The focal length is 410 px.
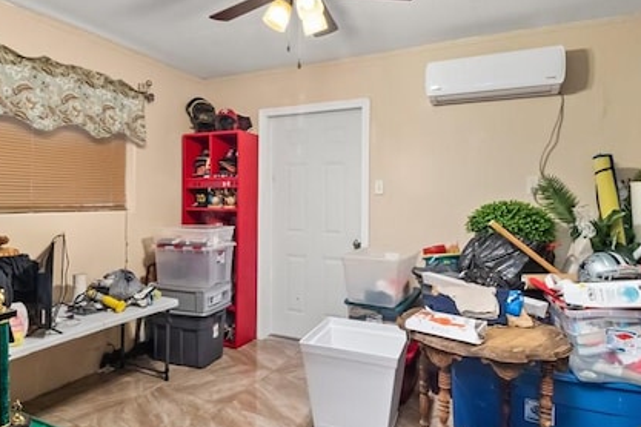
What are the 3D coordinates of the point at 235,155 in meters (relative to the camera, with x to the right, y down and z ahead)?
(-0.76, -0.52, 3.56)

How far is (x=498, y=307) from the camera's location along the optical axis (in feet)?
6.80

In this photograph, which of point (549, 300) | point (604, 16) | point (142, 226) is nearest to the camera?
point (549, 300)

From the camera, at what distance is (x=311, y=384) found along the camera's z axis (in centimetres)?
230

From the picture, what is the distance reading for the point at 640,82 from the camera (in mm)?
2648

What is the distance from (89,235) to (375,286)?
80.8 inches

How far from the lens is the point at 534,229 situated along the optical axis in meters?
2.55

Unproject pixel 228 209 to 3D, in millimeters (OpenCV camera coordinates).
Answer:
(-821, -42, 3560)

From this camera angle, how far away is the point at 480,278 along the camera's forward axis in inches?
98.6

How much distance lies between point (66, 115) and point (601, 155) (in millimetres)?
3463

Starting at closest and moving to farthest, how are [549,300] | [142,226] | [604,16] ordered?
[549,300] → [604,16] → [142,226]

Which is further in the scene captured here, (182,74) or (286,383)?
(182,74)

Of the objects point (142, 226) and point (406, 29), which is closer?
point (406, 29)

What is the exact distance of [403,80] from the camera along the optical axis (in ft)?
10.5

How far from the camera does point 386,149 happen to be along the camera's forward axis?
329 centimetres

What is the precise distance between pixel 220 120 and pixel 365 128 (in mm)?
1288

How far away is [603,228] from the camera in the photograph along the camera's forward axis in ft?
8.03

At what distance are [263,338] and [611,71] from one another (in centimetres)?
333

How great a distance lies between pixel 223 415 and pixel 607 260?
2270mm

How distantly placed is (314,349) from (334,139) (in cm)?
188

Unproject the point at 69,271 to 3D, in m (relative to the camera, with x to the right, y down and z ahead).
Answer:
(-1.74, 0.39, 2.76)

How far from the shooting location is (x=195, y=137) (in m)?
3.67
